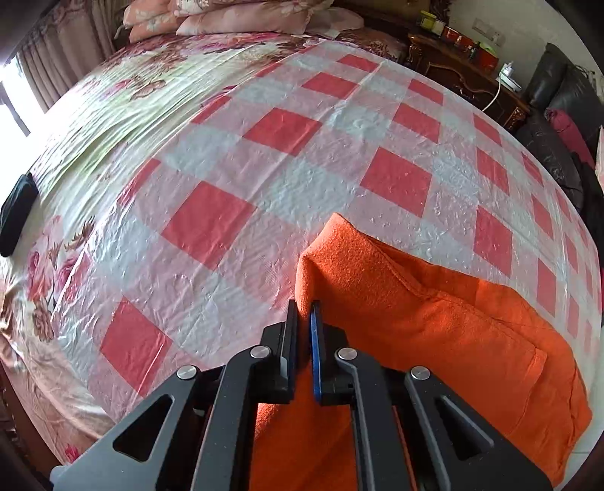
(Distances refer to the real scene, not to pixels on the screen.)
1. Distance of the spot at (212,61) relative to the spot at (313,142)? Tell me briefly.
~60.4cm
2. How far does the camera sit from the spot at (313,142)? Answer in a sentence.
It's roughly 18.7cm from the lens.
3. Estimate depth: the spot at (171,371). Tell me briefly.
Depth: 11.9cm.
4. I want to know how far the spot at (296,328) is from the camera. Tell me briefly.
Depth: 9.7cm.
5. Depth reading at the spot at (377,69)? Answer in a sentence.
It's about 26.1cm away.
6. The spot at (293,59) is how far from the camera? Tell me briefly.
25.6cm, roughly.
